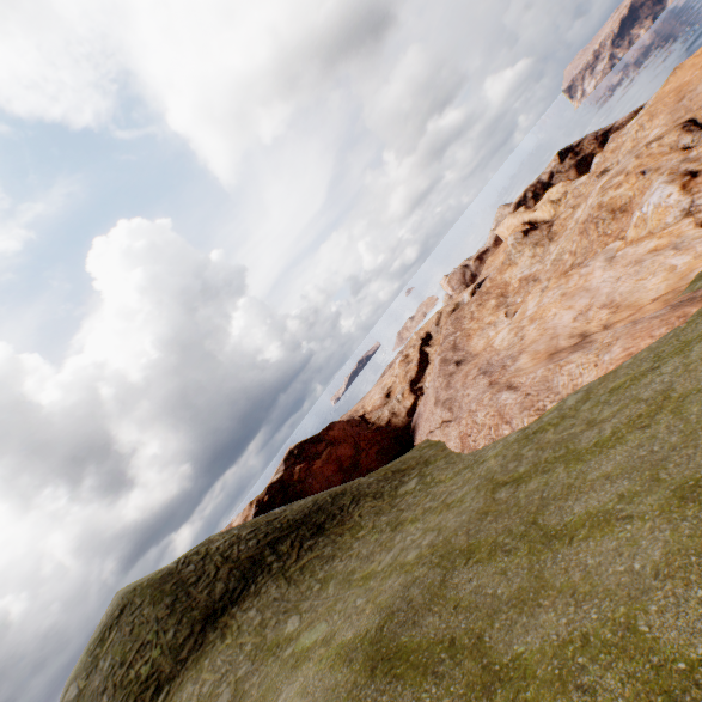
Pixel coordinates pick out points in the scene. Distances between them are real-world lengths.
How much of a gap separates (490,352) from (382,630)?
69.0ft

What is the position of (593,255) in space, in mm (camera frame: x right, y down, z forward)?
(15839, -6263, 25258)

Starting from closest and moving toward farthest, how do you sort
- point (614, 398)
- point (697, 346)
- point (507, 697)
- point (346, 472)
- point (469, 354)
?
point (507, 697), point (697, 346), point (614, 398), point (469, 354), point (346, 472)

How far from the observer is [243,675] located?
45.9ft

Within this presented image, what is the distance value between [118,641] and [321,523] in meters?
11.3

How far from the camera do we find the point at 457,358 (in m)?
35.1

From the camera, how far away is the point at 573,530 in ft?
26.2

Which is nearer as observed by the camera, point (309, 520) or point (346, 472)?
point (309, 520)

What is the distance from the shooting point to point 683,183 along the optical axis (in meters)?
19.0

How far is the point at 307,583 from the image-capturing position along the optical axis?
56.6 ft

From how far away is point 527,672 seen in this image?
5.82 meters

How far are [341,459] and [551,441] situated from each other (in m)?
28.9

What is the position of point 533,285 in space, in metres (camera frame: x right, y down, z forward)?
(16.05, -5.80, 33.89)

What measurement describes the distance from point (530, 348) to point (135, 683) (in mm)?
24686

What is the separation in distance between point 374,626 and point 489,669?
13.5ft

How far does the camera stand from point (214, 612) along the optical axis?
59.6 feet

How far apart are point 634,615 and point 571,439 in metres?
7.27

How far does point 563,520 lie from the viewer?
857cm

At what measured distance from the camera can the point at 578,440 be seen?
1137 centimetres

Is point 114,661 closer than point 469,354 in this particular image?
Yes

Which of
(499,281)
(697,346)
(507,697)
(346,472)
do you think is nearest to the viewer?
(507,697)

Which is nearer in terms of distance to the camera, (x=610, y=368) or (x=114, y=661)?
(x=610, y=368)

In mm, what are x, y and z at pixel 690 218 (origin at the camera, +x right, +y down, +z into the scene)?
(15897, -6230, 18193)
